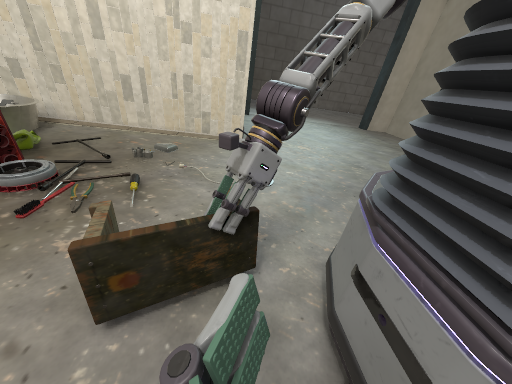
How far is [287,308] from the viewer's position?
393 mm

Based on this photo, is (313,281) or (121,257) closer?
(121,257)

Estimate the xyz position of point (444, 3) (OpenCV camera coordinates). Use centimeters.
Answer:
(199.2, -199.2, 203.4)

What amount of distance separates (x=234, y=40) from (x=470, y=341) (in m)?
1.42

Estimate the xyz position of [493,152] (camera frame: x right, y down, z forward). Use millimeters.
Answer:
(177, -29, 143)

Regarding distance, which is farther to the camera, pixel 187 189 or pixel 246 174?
pixel 187 189

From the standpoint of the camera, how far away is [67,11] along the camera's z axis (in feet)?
3.25

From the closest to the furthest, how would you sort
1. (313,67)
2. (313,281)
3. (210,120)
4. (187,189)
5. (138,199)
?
(313,67) < (313,281) < (138,199) < (187,189) < (210,120)

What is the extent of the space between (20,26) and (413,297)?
1865 millimetres

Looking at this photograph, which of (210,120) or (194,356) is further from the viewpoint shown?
(210,120)

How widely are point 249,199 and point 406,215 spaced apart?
21.8cm

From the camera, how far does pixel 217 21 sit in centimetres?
107.1

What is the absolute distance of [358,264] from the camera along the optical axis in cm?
26.8

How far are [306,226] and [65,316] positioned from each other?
58.7 centimetres

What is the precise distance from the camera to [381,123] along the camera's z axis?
263.7cm

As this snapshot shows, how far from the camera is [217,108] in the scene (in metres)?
1.30

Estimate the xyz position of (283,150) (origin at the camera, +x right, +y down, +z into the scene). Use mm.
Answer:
(189, -285, 1321)

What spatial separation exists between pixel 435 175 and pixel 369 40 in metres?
5.36

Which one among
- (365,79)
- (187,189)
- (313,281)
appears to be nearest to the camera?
(313,281)

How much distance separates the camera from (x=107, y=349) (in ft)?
0.98

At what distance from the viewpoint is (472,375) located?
14.2cm

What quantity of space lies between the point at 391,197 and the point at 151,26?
1427 mm

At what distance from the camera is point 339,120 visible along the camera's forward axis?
316.7cm
